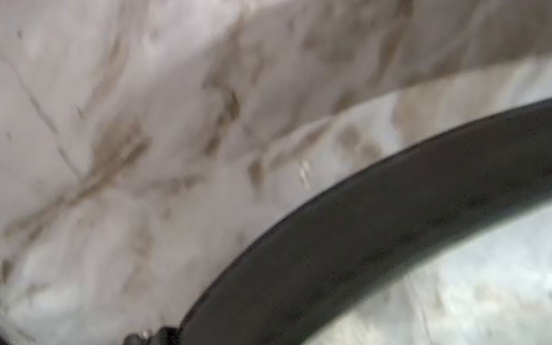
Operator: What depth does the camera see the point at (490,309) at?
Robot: 111 mm.
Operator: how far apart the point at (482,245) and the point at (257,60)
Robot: 59 mm.
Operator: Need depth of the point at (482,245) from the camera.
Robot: 108 mm.
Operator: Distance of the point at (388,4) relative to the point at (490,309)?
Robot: 65 mm.
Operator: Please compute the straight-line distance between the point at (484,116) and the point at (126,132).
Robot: 78 mm.
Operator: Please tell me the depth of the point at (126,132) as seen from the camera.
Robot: 105 mm.
